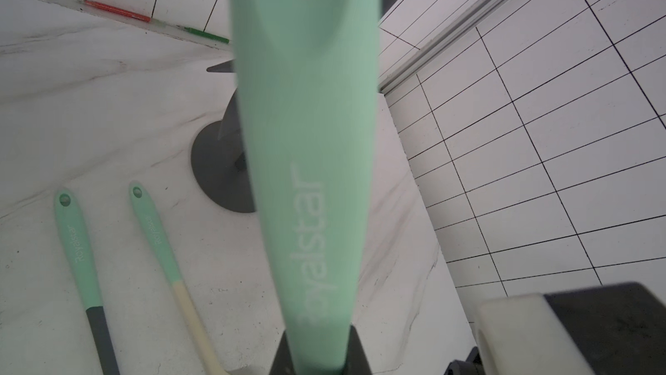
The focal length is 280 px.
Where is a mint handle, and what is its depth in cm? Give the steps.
Position in the image: (74, 237)
Edge pixels: (61, 189), (91, 307)
Span in pixels = √((91 - 61)² + (307 - 189)²) = 122 px
True span ≈ 11.0 cm
Depth = focal length × true span / span in pixels = 280 × 11.0 / 122 = 25.2 cm
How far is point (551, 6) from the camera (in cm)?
53.0
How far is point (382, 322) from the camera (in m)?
0.487
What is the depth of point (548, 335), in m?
0.071
